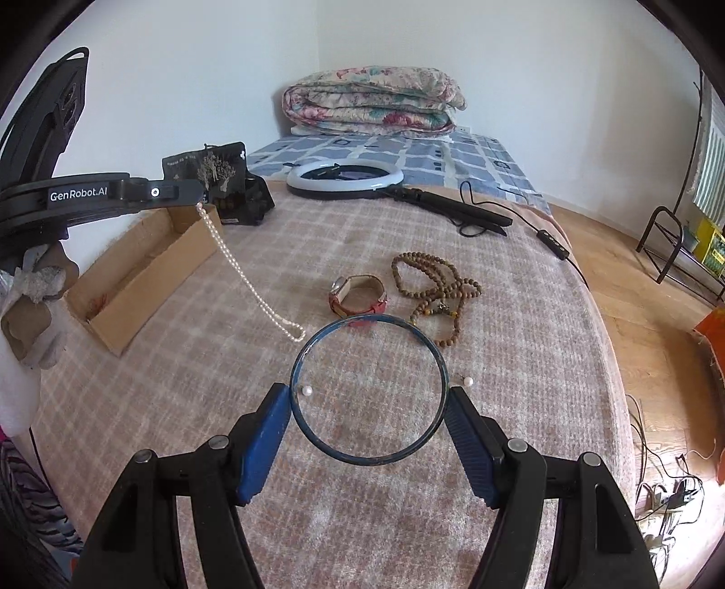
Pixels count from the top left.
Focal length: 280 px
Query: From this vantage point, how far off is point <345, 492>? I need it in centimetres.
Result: 17.3 centimetres
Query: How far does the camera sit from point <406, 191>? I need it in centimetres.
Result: 46.3 centimetres
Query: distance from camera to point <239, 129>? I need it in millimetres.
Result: 787 millimetres
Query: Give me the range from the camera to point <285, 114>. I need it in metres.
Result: 0.931 metres
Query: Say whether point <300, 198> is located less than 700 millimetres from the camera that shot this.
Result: yes
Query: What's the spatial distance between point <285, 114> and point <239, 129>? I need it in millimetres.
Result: 254 millimetres
